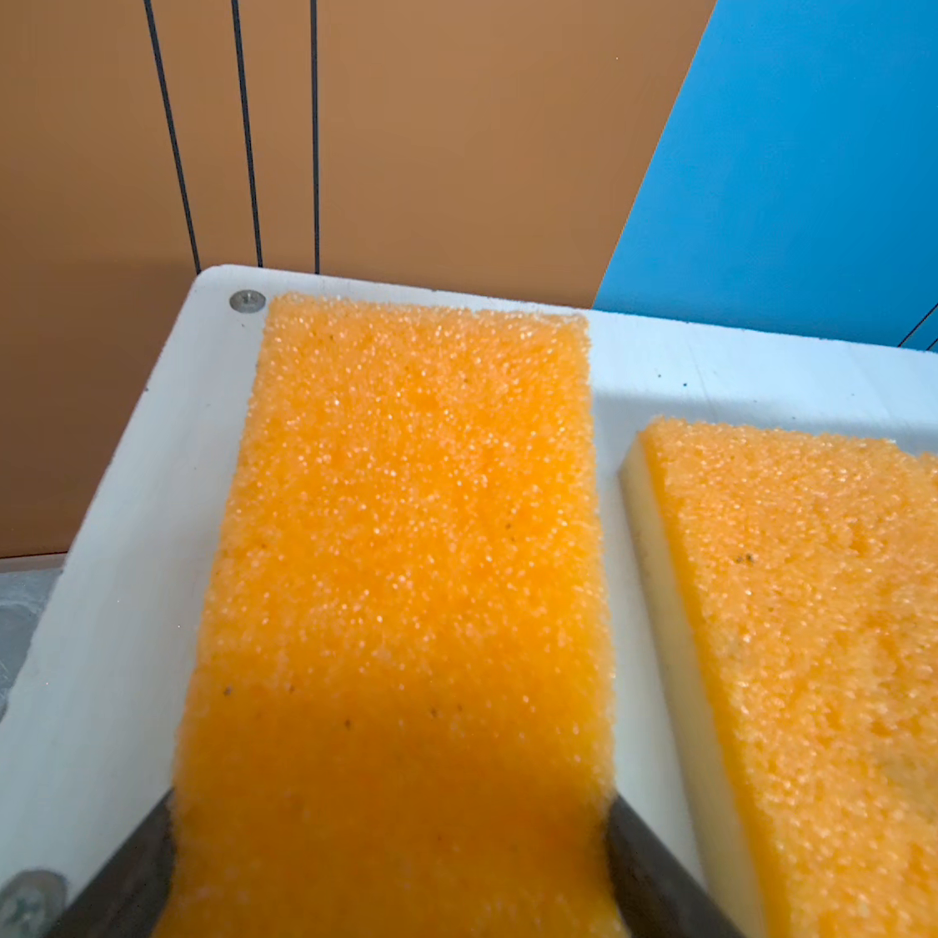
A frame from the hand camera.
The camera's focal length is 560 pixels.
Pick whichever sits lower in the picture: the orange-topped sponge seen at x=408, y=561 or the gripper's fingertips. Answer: the gripper's fingertips
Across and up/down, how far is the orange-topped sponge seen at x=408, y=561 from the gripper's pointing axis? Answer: right by 0.4 centimeters, up by 3.4 centimeters
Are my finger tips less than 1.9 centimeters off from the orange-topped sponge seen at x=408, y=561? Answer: no
